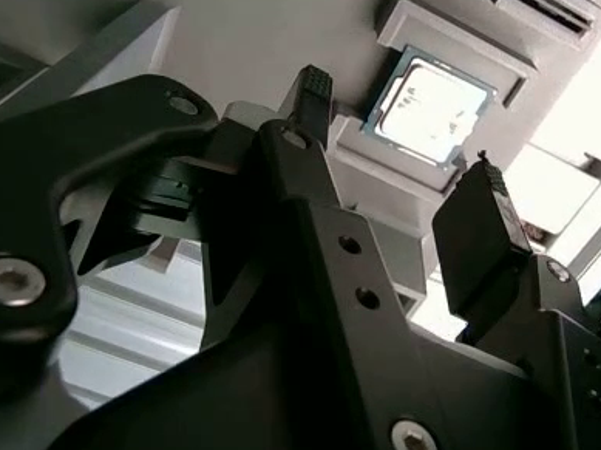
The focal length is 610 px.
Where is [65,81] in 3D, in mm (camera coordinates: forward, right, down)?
(158, -59, -36)

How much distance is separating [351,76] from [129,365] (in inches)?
7.92

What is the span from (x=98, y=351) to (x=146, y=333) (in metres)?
0.031

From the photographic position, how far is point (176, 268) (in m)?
0.296

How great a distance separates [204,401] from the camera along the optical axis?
2.68 inches

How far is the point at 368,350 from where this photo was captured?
0.073 m

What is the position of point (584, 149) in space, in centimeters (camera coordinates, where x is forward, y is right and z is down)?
(24.3, 11.9, -3.1)

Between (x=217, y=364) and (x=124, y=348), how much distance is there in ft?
0.895

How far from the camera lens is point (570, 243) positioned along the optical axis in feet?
0.880

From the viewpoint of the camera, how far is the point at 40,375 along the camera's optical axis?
0.226ft

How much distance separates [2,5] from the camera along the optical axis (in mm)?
228

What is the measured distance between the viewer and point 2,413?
0.065 meters

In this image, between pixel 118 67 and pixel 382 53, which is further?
pixel 382 53

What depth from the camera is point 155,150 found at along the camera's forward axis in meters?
0.100

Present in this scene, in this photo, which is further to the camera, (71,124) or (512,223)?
(512,223)

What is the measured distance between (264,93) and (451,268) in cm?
11.9

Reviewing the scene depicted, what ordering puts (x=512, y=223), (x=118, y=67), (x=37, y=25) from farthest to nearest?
(x=37, y=25) → (x=118, y=67) → (x=512, y=223)

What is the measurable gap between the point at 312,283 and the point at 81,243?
0.127 feet

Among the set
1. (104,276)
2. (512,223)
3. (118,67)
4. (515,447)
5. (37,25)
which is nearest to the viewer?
(515,447)

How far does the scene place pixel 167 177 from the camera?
108mm

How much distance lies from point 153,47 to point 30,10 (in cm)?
4.8

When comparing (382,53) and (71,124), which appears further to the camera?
(382,53)

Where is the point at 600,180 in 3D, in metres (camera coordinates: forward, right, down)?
(0.251, 0.129, -0.019)
